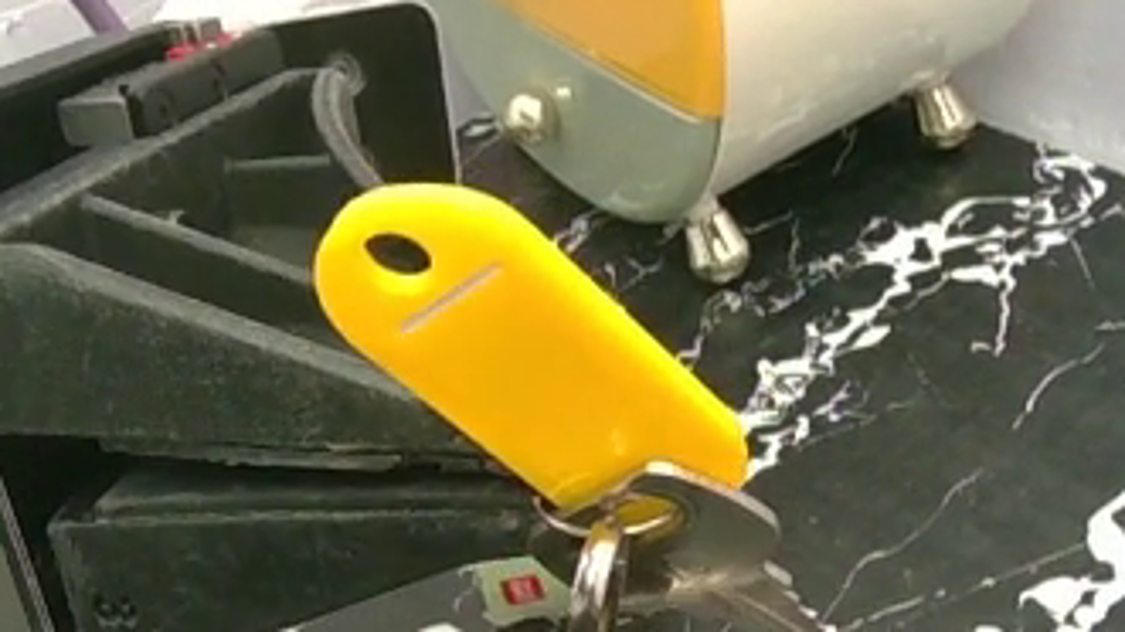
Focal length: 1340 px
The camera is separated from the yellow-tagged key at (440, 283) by 12.0 cm.
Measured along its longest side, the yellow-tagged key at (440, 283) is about 4.0 cm.
